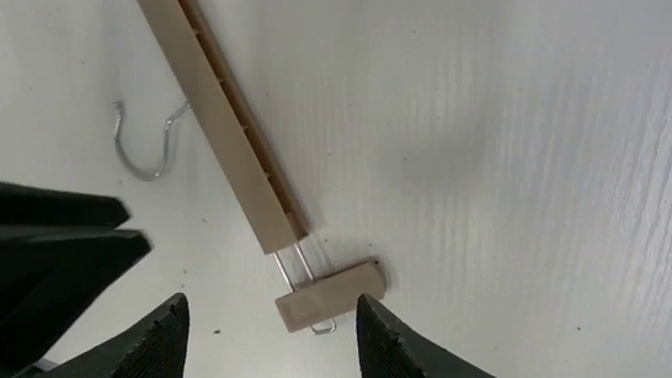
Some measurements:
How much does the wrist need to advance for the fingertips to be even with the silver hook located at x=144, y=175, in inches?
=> 5.8 in.
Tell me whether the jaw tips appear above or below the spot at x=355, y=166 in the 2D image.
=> Below.
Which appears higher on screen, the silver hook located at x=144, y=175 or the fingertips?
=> The silver hook located at x=144, y=175.
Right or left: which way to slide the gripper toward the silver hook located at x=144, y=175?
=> Left.
